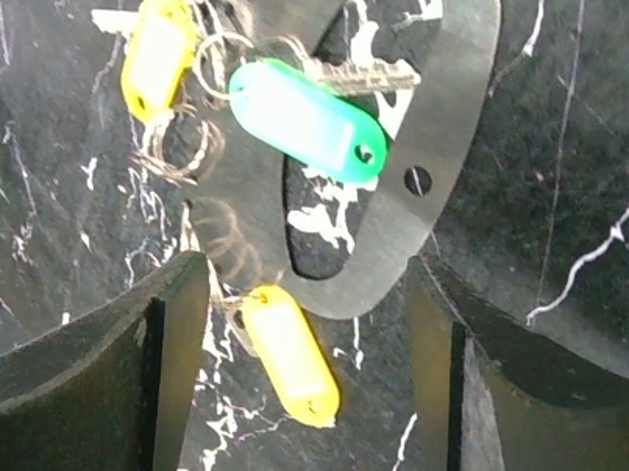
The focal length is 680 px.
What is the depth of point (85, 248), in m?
0.289
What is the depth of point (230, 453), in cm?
26.8
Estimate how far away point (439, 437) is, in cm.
10.2
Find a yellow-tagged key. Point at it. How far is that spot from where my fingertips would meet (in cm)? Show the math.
Where the fingertips would meet: pixel (302, 266), depth ≈ 14.9 cm
Yellow-tagged key: pixel (280, 331), depth ≈ 21.8 cm
Ahead = object depth − fingertip depth = 21.8 − 14.9 = 6.9 cm
Right of the fingertips ≈ -1.1 cm
Down from the fingertips ≈ 2.9 cm
Total distance = √(ahead² + right² + down²) = √(6.9² + (-1.1)² + 2.9²) = 7.6 cm
